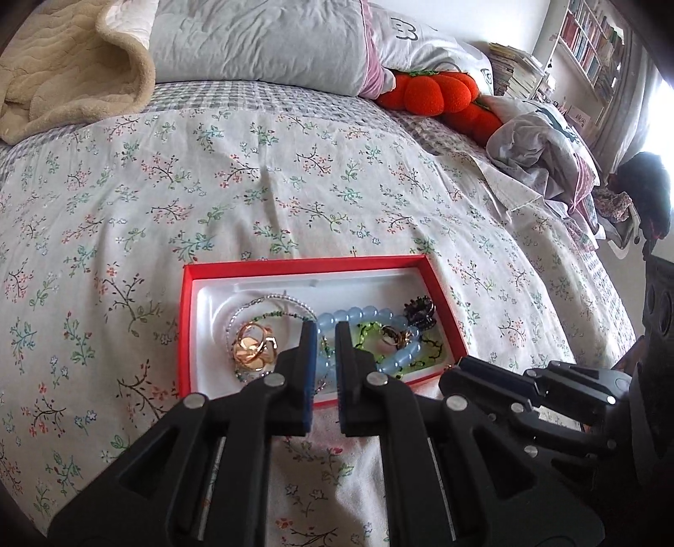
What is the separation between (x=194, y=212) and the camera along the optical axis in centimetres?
25.5

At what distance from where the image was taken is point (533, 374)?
0.345 feet

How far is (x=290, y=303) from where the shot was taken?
173 millimetres

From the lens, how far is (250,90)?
454 mm

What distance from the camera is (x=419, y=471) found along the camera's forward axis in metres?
0.04

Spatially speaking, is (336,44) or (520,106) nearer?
(336,44)

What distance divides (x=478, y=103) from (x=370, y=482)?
102.9cm

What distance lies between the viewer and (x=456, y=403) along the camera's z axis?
0.06 m

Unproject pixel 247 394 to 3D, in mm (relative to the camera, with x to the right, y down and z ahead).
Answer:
(-24, 40, 70)

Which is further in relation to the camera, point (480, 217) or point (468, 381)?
point (480, 217)

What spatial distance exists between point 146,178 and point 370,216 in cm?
30.2

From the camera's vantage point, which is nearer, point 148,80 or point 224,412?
point 224,412

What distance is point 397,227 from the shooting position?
0.30m

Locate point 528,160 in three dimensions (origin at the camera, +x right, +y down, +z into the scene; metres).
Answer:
(0.561, -0.288, 0.508)

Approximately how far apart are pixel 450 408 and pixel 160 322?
0.20 meters

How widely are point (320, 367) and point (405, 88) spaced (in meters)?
0.79

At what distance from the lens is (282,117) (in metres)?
0.36
